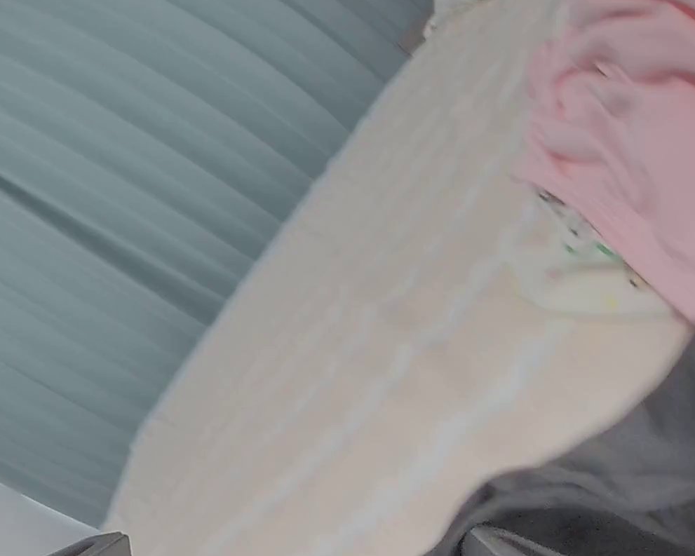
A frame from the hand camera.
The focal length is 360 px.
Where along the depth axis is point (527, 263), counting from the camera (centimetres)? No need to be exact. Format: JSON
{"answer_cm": 20}
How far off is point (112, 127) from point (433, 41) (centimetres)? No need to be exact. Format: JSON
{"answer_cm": 104}
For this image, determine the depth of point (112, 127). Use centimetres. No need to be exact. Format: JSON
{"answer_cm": 110}
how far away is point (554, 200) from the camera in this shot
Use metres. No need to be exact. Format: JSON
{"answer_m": 0.19}
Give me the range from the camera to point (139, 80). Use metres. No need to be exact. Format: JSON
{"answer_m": 1.08}
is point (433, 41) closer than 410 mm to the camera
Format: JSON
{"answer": false}
